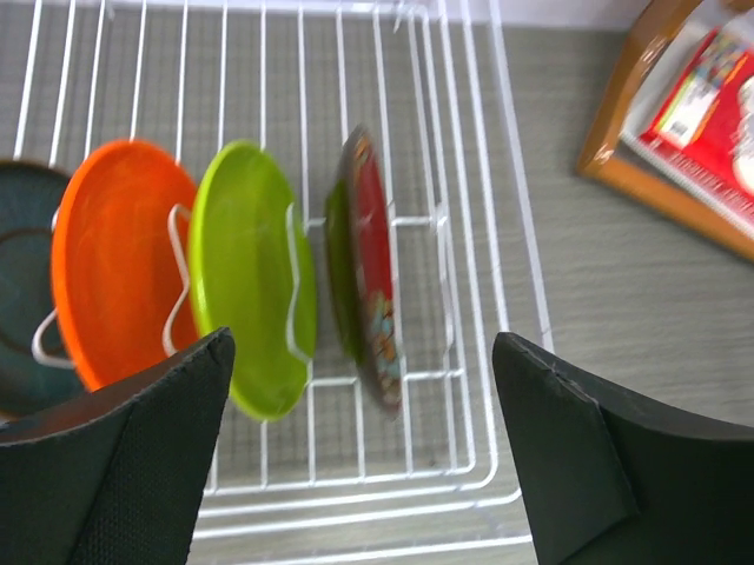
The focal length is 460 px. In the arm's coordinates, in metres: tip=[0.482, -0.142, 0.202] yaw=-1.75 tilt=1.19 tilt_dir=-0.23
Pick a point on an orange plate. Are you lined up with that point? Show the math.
Orange plate: at (116, 279)
Spot straight below the gripper: (338, 390)
Offset right in the image ≈ -0.111 m
Offset up in the image ≈ 0.041 m
Image right, in the arm's axes = (cos(yaw), sin(yaw)) = (cos(-1.75), sin(-1.75)) = (-0.178, -0.984)
Image up, in the arm's axes = (-sin(yaw), cos(yaw)) = (0.984, -0.178)
Move = offset right × image right + offset up × image up = -0.111 × (-0.178, -0.984) + 0.041 × (0.984, -0.178) = (0.060, 0.102) m
Goal = tip + move = (0.482, -0.142) + (0.060, 0.102) = (0.542, -0.040) m
Distance to move = √(0.060² + 0.102²) = 0.118 m
Lined up (within 0.02 m)? 0.118 ≥ 0.02, so no
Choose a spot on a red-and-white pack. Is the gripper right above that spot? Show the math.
Red-and-white pack: at (700, 132)
Spot straight below the gripper: (338, 390)
Offset right in the image ≈ 0.281 m
Offset up in the image ≈ 0.197 m
Image right, in the arm's axes = (cos(yaw), sin(yaw)) = (cos(-1.75), sin(-1.75)) = (-0.178, -0.984)
Image up, in the arm's axes = (-sin(yaw), cos(yaw)) = (0.984, -0.178)
Move = offset right × image right + offset up × image up = 0.281 × (-0.178, -0.984) + 0.197 × (0.984, -0.178) = (0.144, -0.312) m
Goal = tip + move = (0.482, -0.142) + (0.144, -0.312) = (0.626, -0.454) m
Distance to move = √(0.144² + (-0.312)²) = 0.344 m
Lined up (within 0.02 m)? 0.344 ≥ 0.02, so no
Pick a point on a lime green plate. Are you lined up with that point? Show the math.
Lime green plate: at (250, 252)
Spot straight below the gripper: (338, 390)
Offset right in the image ≈ -0.051 m
Offset up in the image ≈ 0.058 m
Image right, in the arm's axes = (cos(yaw), sin(yaw)) = (cos(-1.75), sin(-1.75)) = (-0.178, -0.984)
Image up, in the arm's axes = (-sin(yaw), cos(yaw)) = (0.984, -0.178)
Move = offset right × image right + offset up × image up = -0.051 × (-0.178, -0.984) + 0.058 × (0.984, -0.178) = (0.066, 0.040) m
Goal = tip + move = (0.482, -0.142) + (0.066, 0.040) = (0.548, -0.102) m
Distance to move = √(0.066² + 0.040²) = 0.077 m
Lined up (within 0.02 m)? 0.077 ≥ 0.02, so no
